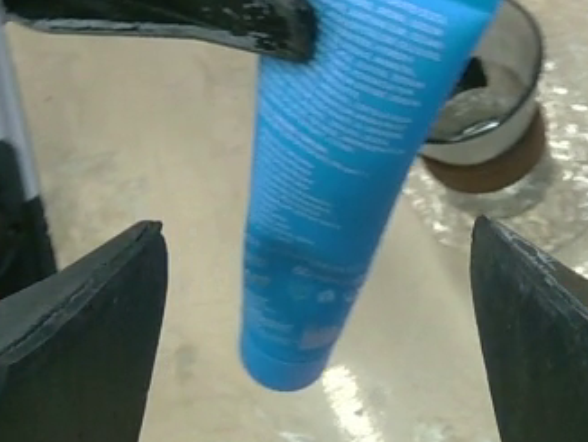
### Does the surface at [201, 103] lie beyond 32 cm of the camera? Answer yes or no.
yes

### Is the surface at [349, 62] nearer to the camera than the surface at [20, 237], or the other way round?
The surface at [349, 62] is in front.

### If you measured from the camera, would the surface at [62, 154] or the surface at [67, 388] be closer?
The surface at [67, 388], it seems.

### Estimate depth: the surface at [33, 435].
8.5 cm or so.

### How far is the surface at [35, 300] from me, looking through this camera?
Somewhere near 10.1 cm.

